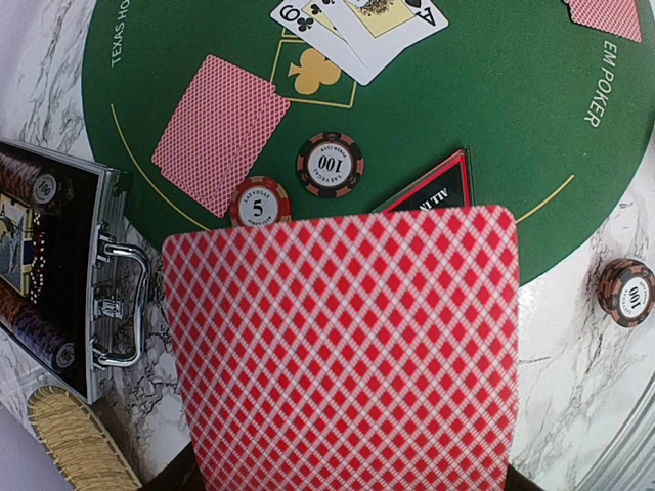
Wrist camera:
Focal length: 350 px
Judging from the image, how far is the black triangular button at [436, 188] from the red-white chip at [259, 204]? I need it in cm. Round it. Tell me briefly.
Best guess: 11 centimetres.

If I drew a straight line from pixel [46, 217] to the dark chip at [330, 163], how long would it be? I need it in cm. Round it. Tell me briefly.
Close to 26 centimetres.

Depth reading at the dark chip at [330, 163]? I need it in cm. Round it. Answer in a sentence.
The camera is 20 centimetres from the dark chip at [330, 163].

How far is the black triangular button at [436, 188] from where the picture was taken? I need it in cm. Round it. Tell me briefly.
19 centimetres or so.

